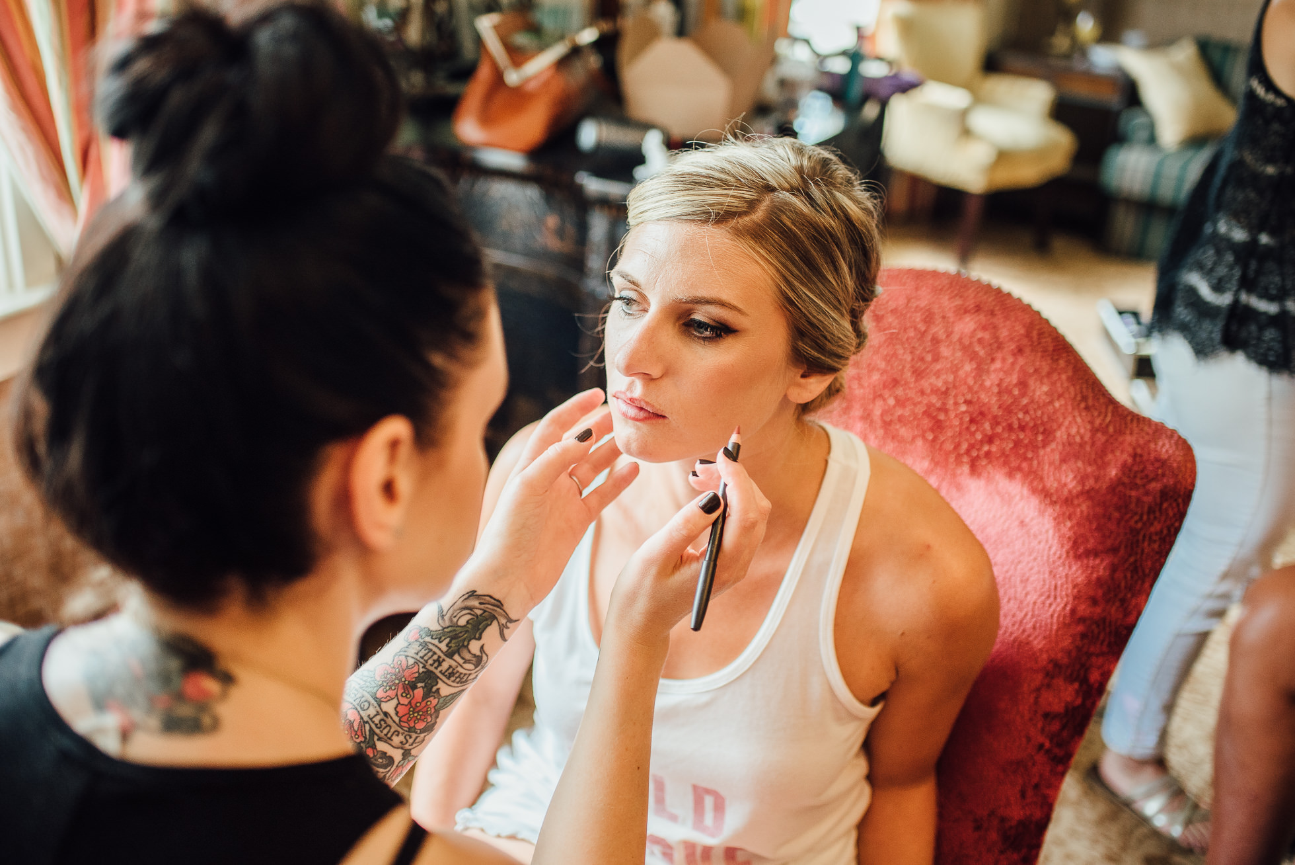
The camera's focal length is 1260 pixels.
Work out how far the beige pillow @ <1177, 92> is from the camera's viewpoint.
About 3.71 metres from the camera.
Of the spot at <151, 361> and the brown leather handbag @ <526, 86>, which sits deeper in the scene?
It would be the brown leather handbag @ <526, 86>.
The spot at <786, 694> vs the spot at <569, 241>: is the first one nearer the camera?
Yep
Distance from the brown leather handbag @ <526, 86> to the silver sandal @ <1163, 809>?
1.41 metres
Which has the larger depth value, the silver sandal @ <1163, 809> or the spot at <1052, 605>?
The silver sandal @ <1163, 809>, I'd say.
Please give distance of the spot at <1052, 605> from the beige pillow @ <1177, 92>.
Close to 2.97 metres.
